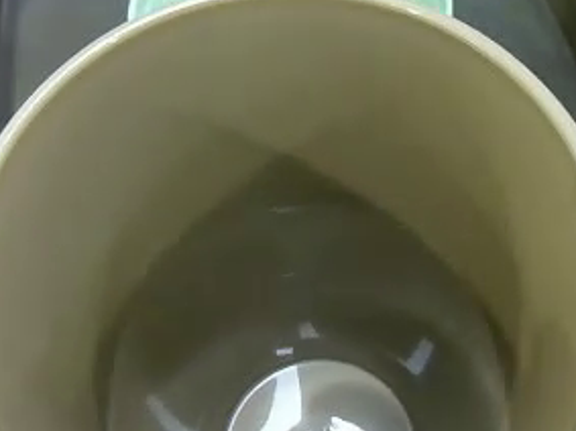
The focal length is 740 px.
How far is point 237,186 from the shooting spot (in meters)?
0.146

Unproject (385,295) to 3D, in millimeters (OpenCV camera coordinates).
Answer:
(21, 18, 159)

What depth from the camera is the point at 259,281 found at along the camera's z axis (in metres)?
0.162

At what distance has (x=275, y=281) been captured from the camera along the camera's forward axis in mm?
162

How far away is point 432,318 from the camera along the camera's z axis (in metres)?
0.155

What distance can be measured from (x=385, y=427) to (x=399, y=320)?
0.025m

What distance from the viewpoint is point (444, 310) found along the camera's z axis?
15.2 cm

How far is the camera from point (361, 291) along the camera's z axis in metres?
0.161

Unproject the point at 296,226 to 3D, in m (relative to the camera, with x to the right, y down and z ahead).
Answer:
(0.002, 0.002, 0.156)

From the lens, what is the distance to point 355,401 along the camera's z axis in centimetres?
16.3

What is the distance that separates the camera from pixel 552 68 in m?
0.301

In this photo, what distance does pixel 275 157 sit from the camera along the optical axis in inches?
5.58

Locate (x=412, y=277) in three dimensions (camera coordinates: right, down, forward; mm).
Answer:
(26, 13, 155)
